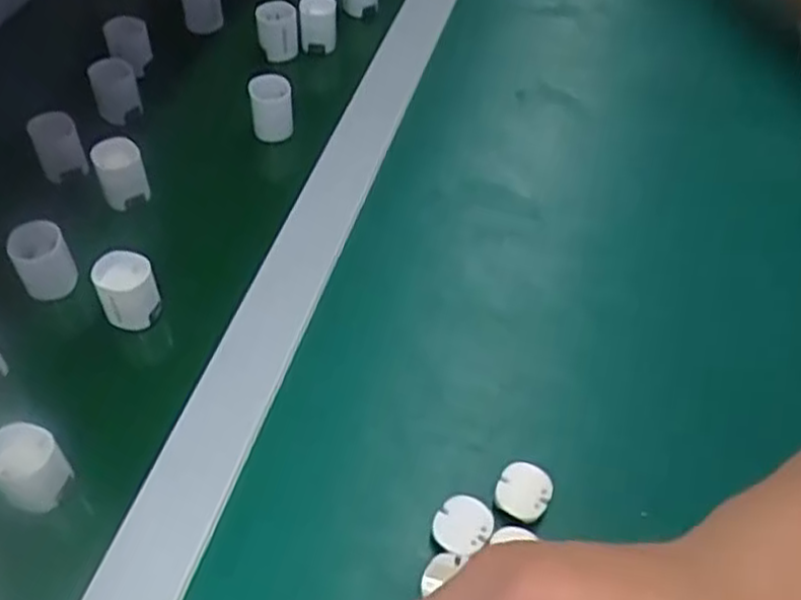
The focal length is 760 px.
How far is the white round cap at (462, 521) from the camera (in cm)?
35.4
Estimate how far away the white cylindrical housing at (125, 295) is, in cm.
42.1
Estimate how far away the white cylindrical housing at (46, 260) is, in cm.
43.5
